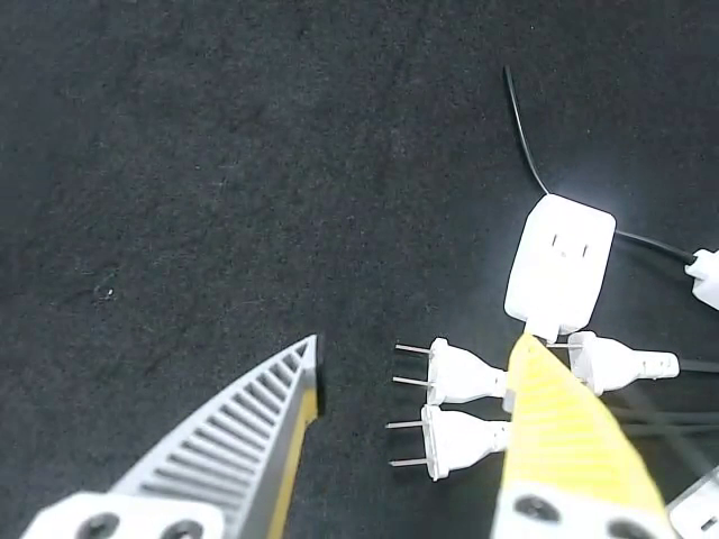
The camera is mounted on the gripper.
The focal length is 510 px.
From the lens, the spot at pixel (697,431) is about 18.8 centimeters away.
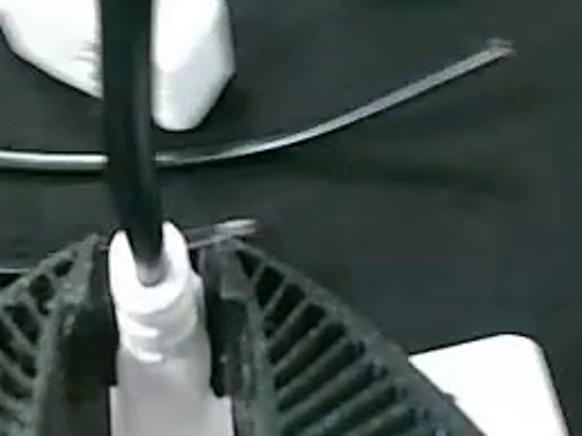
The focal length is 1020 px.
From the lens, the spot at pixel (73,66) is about 22.2 centimeters away.
